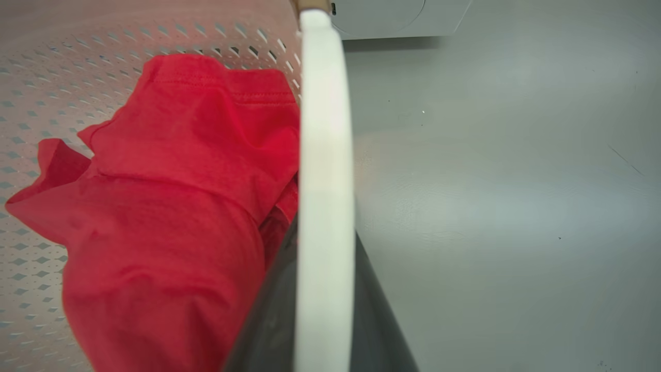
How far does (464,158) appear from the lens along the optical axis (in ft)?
0.735

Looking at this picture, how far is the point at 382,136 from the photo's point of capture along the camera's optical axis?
0.238 metres

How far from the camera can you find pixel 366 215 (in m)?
0.237

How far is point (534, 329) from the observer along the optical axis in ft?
0.649

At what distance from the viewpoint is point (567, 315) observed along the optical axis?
193 mm

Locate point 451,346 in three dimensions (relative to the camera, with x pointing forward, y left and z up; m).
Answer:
(0.214, -0.102, -0.119)

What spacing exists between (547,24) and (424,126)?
0.461 ft

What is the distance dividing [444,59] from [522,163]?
0.380 ft

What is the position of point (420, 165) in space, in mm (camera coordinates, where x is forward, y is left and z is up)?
(231, -81, 38)

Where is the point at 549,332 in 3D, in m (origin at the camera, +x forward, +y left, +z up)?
(0.194, -0.173, -0.099)

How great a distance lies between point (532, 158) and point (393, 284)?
0.528ft

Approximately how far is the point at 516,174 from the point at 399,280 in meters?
0.135

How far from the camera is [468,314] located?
0.214 m

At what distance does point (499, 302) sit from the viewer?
0.688 ft

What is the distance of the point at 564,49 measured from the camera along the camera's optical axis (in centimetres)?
21.2

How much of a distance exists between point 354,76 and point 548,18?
17.9 cm

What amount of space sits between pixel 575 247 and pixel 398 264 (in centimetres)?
14.3

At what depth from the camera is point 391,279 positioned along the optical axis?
228 mm
